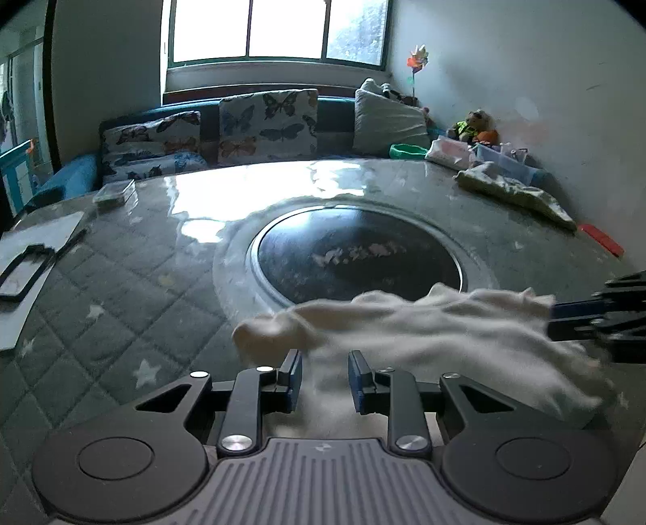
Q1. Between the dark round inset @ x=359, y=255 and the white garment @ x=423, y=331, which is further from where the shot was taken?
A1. the dark round inset

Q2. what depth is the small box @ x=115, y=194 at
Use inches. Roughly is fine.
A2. 15 inches

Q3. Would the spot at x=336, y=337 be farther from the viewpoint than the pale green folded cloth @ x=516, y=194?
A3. no

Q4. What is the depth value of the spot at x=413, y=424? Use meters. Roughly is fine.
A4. 0.07 meters

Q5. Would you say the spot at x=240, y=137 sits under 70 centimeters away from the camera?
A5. no

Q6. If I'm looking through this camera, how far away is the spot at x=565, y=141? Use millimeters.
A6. 1157 millimeters

